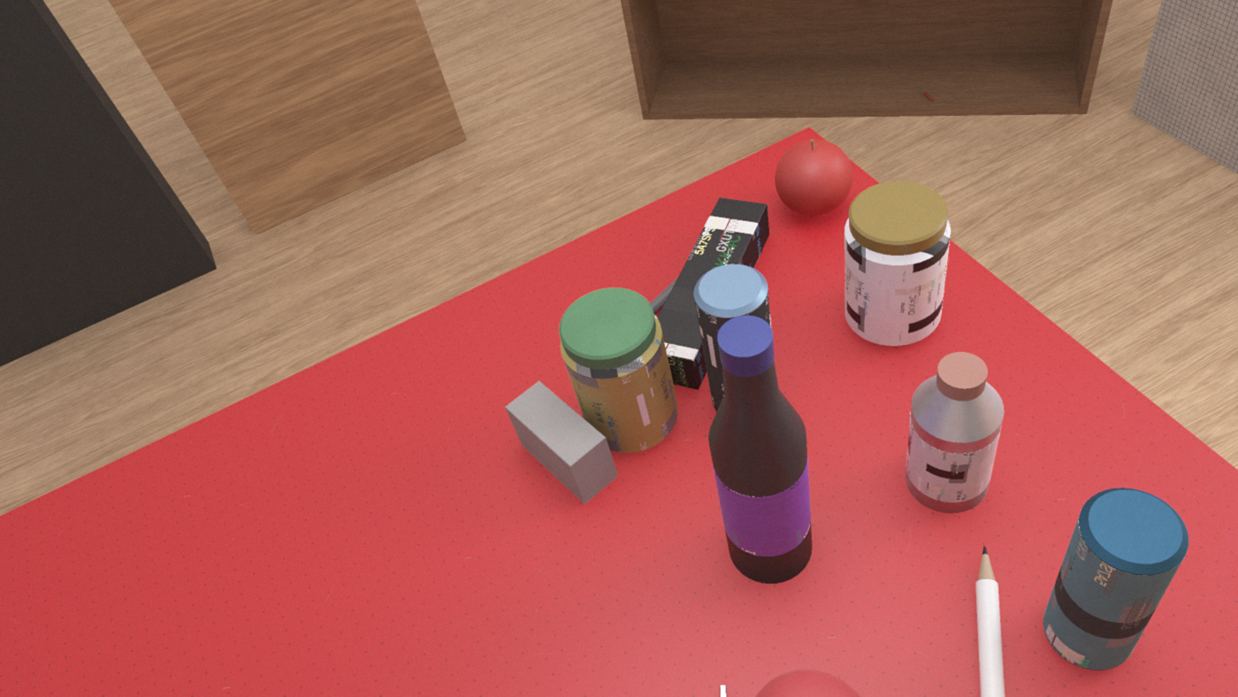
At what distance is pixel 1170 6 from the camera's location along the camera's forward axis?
1618mm

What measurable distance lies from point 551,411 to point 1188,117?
1.515m

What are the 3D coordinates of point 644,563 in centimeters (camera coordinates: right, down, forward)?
(1.9, 15.8, 68.9)

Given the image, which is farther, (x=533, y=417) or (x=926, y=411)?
(x=533, y=417)

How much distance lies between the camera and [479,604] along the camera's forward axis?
69.2 cm

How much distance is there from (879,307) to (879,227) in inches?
2.78

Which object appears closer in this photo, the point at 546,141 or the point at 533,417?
the point at 533,417

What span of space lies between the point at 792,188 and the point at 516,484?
1.205 feet

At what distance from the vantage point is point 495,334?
87.1cm

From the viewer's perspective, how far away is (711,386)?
73.9 cm

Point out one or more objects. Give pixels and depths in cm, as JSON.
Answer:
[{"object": "jar", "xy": [619, 368], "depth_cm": 67.8}, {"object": "block", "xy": [562, 441], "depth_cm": 70.8}]

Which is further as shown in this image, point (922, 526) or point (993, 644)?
point (922, 526)

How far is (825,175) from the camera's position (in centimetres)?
84.9

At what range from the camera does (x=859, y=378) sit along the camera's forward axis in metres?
0.764

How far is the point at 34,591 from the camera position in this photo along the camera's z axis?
773mm

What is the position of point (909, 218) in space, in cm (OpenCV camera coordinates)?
(21.8, -9.8, 70.6)

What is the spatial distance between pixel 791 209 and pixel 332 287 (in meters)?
1.253

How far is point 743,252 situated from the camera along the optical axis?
32.56 inches
